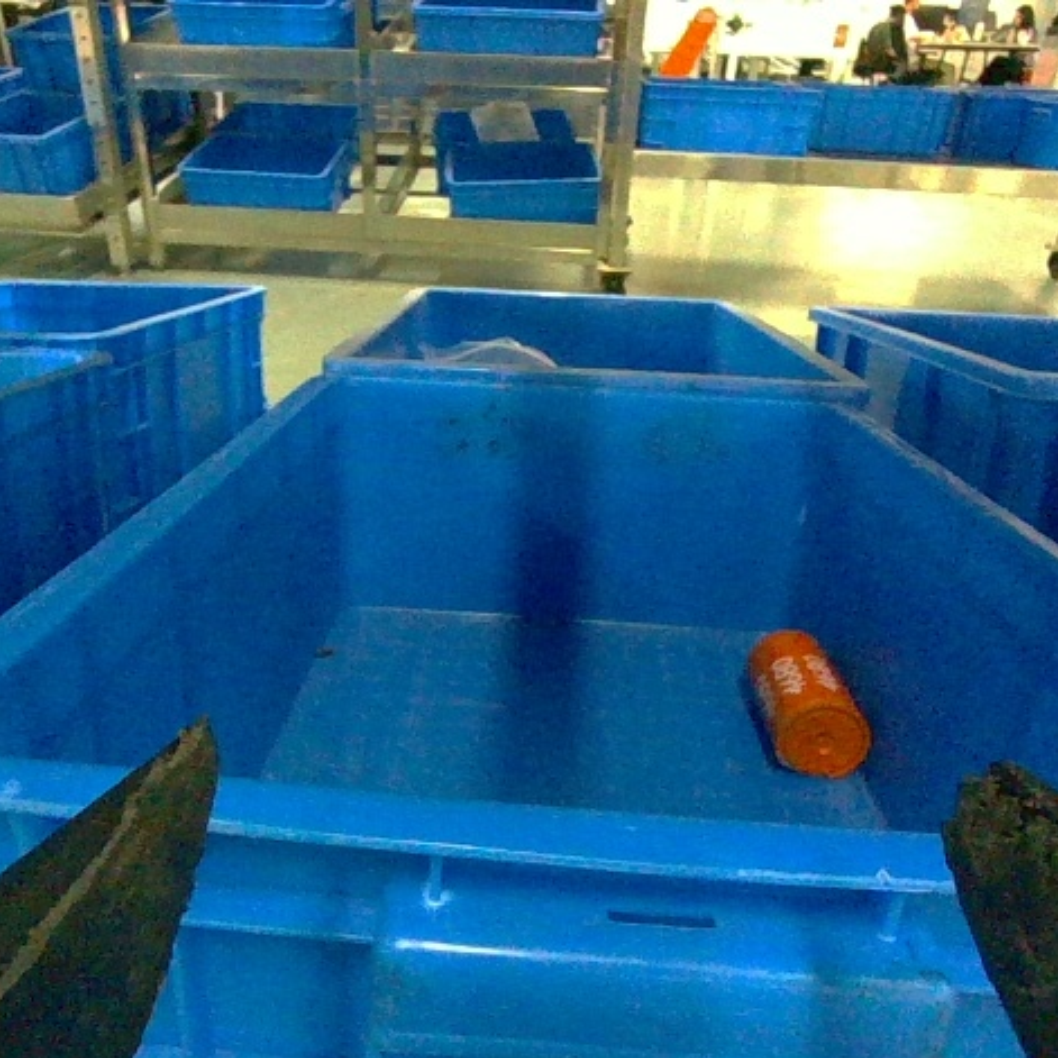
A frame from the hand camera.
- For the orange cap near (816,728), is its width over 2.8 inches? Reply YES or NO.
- NO
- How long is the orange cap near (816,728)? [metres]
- around 0.089 metres
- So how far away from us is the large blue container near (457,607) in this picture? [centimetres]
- around 60.0 centimetres
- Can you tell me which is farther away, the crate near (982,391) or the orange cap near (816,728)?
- the crate
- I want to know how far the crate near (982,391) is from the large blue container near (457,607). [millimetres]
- around 397 millimetres
